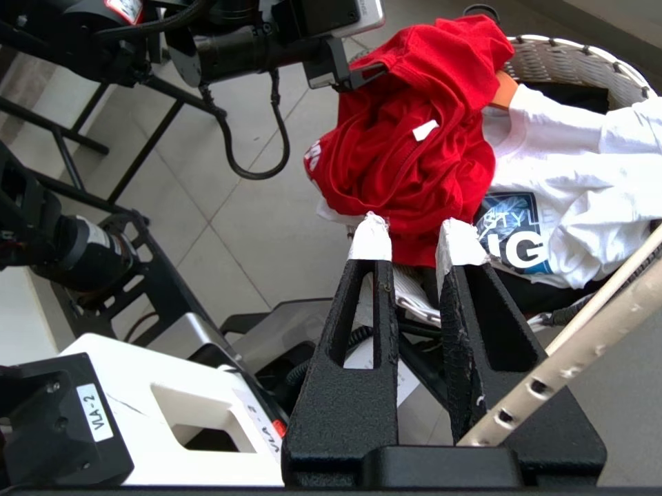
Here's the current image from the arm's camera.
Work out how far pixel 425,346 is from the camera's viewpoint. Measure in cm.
65.0 cm from the camera.
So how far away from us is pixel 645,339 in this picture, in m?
The depth is 0.650 m.
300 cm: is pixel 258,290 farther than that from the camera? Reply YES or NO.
NO
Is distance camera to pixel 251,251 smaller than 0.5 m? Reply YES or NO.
NO
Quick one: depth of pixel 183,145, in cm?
Estimated at 138.4 cm.
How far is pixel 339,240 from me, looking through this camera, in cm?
100.9 cm from the camera.
